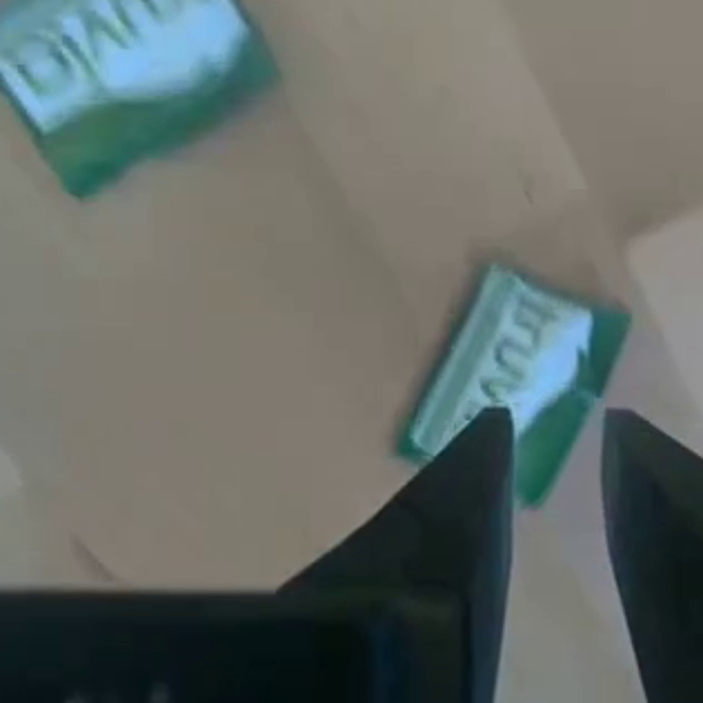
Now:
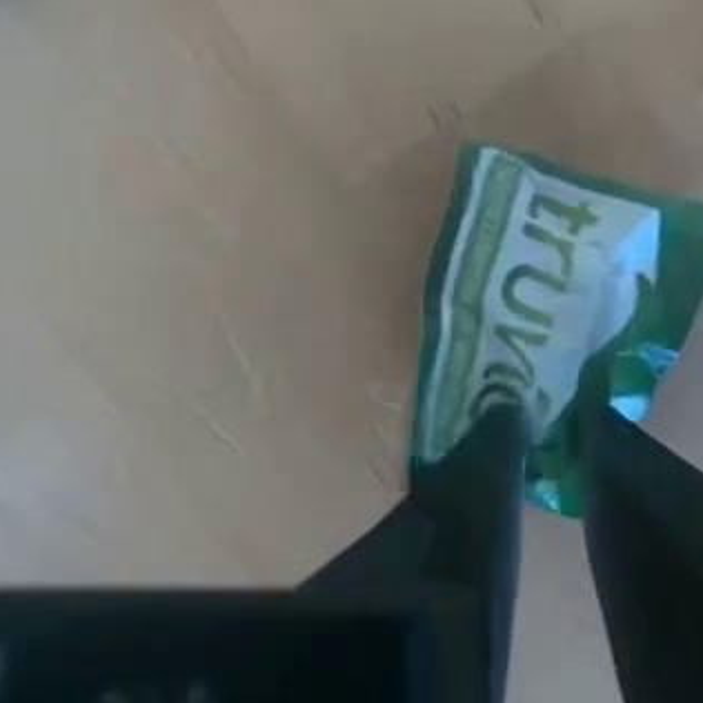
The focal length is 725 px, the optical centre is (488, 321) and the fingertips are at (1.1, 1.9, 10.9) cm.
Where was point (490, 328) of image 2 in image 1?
[476, 379]
